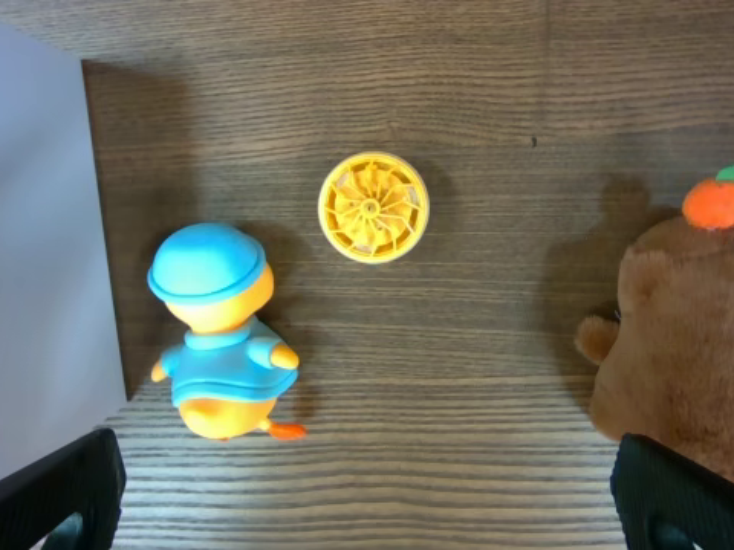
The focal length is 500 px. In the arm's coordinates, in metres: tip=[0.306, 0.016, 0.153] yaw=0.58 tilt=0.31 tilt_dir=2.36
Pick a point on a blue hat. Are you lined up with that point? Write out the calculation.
Blue hat: pixel (211, 262)
Where the gripper would land: (393, 300)
Error right in the image ≈ -0.079 m
Error up in the image ≈ 0.023 m
Image right, in the arm's axes = (cos(yaw), sin(yaw)) = (cos(0.58), sin(0.58)) = (0.836, 0.548)
Image up, in the arm's axes = (-sin(yaw), cos(yaw)) = (-0.548, 0.836)
Move = error right · image right + error up · image up = -0.079 · (0.836, 0.548) + 0.023 · (-0.548, 0.836) = (-0.079, -0.024) m
Target = tip + move = (0.306, 0.016) + (-0.079, -0.024) = (0.227, -0.008) m
Distance to move = √((-0.079)² + (-0.024)²) = 0.083 m
Lined up (within 0.02 m)? 0.083 ≥ 0.02, so no
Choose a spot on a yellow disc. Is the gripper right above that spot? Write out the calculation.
Yellow disc: pixel (373, 205)
Where the gripper would land: (393, 300)
Error right in the image ≈ -0.009 m
Error up in the image ≈ 0.049 m
Image right, in the arm's axes = (cos(yaw), sin(yaw)) = (cos(0.58), sin(0.58)) = (0.836, 0.548)
Image up, in the arm's axes = (-sin(yaw), cos(yaw)) = (-0.548, 0.836)
Move = error right · image right + error up · image up = -0.009 · (0.836, 0.548) + 0.049 · (-0.548, 0.836) = (-0.034, 0.036) m
Target = tip + move = (0.306, 0.016) + (-0.034, 0.036) = (0.272, 0.052) m
Distance to move = √((-0.034)² + 0.036²) = 0.050 m
Lined up (within 0.02 m)? 0.050 ≥ 0.02, so no
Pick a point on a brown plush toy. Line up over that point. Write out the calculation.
Brown plush toy: pixel (728, 375)
Where the gripper would land: (393, 300)
Error right in the image ≈ 0.121 m
Error up in the image ≈ -0.010 m
Image right, in the arm's axes = (cos(yaw), sin(yaw)) = (cos(0.58), sin(0.58)) = (0.836, 0.548)
Image up, in the arm's axes = (-sin(yaw), cos(yaw)) = (-0.548, 0.836)
Move = error right · image right + error up · image up = 0.121 · (0.836, 0.548) + (-0.010) · (-0.548, 0.836) = (0.107, 0.058) m
Target = tip + move = (0.306, 0.016) + (0.107, 0.058) = (0.413, 0.074) m
Distance to move = √(0.107² + 0.058²) = 0.122 m
Lined up to begin with (within 0.02 m)? 0.122 ≥ 0.02, so no
